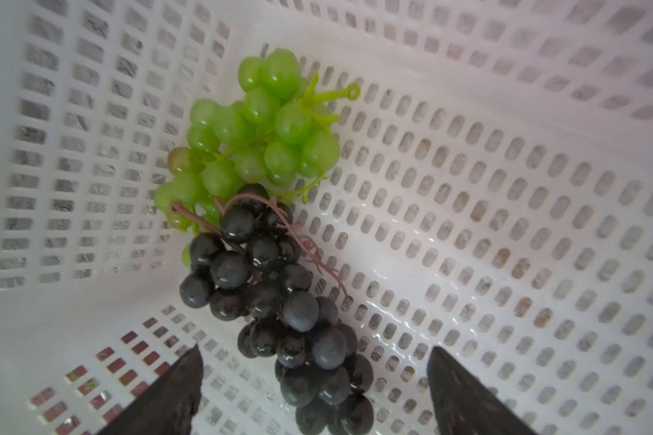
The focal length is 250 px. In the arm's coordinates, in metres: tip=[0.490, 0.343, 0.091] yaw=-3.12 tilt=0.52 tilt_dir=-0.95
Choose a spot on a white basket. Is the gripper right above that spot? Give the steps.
White basket: pixel (486, 219)
Where the gripper would land: (339, 314)
Offset right in the picture ≈ 0.074 m
Offset up in the picture ≈ 0.050 m
Picture right, in the arm's axes = (cos(yaw), sin(yaw)) = (cos(-3.12), sin(-3.12)) = (-1.000, -0.022)
Picture up, in the arm's axes = (-sin(yaw), cos(yaw)) = (0.022, -1.000)
Move = offset right × picture right + offset up × picture up = 0.074 × (-1.000, -0.022) + 0.050 × (0.022, -1.000) = (-0.073, -0.052) m
Goal = tip + move = (0.490, 0.343) + (-0.073, -0.052) = (0.417, 0.291) m
Distance to move = √((-0.073)² + (-0.052)²) = 0.090 m
Lined up (within 0.02 m)? 0.090 ≥ 0.02, so no
